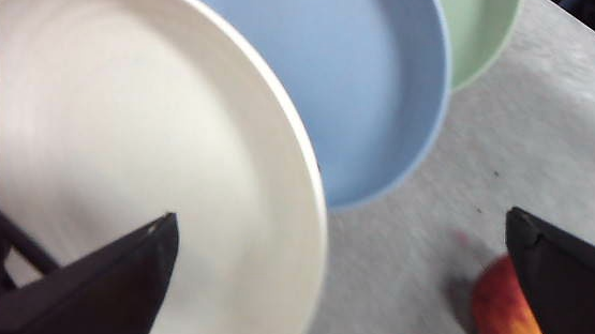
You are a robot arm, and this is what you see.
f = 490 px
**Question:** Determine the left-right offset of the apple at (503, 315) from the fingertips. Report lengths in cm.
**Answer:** Right: 10.6 centimetres.

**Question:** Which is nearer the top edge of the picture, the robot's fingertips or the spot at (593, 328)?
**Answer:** The robot's fingertips.

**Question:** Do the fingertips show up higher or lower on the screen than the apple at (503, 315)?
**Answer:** Higher.

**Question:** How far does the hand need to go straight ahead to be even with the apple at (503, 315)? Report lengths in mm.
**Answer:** Around 145 millimetres.

